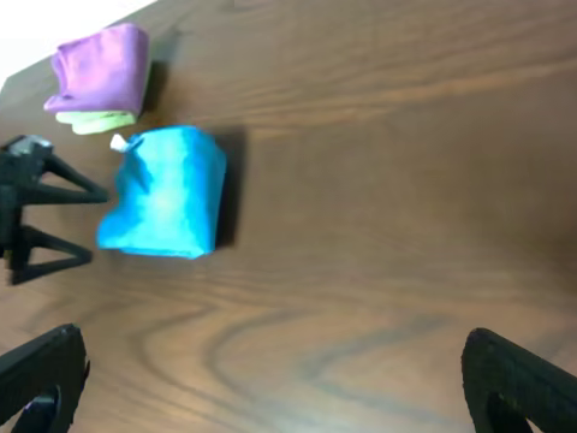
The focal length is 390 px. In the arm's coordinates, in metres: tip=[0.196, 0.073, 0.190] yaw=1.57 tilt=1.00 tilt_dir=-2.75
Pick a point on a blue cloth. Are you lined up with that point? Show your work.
Blue cloth: pixel (161, 221)
Spot straight below the gripper: (429, 389)
Error right in the picture: about -0.203 m
Error up in the picture: about 0.145 m
Picture right, in the arm's axes = (cos(yaw), sin(yaw)) = (cos(1.57), sin(1.57)) = (0.001, 1.000)
Picture up, in the arm's axes = (-sin(yaw), cos(yaw)) = (-1.000, 0.001)
Move = error right * picture right + error up * picture up = -0.203 * (0.001, 1.000) + 0.145 * (-1.000, 0.001) = (-0.145, -0.203) m
New position = tip + move = (0.196, 0.073) + (-0.145, -0.203) = (0.051, -0.130) m
Length of the move = sqrt((-0.145)^2 + (-0.203)^2) = 0.249 m
Lined up (within 0.02 m)? 0.249 >= 0.02, so no
